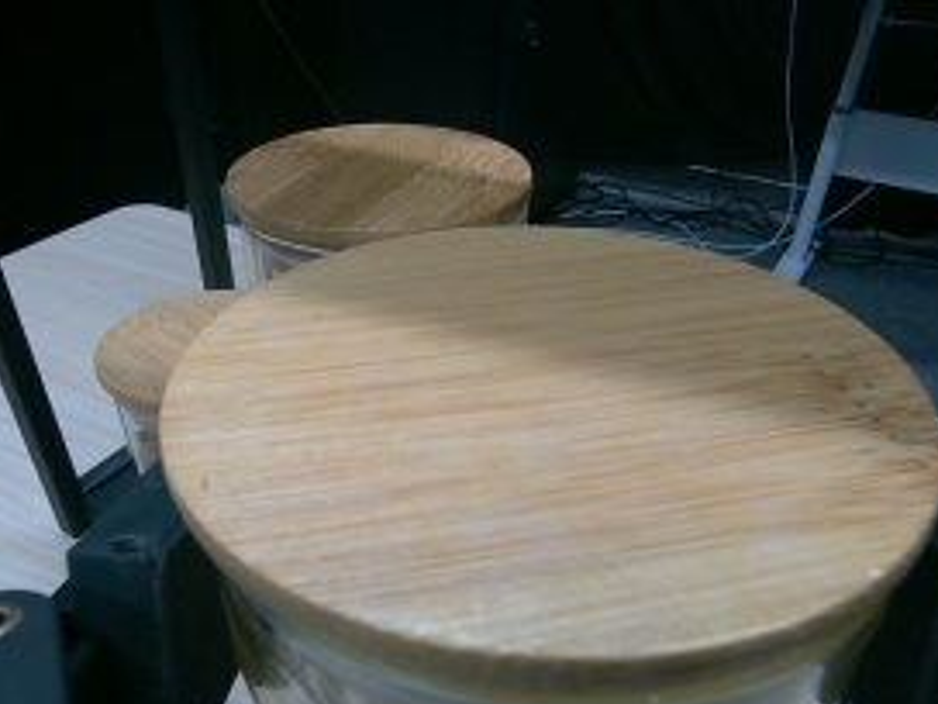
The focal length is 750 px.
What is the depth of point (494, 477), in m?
0.06
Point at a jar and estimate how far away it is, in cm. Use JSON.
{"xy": [532, 688], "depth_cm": 5.1}
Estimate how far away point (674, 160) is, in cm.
207.5
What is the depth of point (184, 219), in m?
0.56
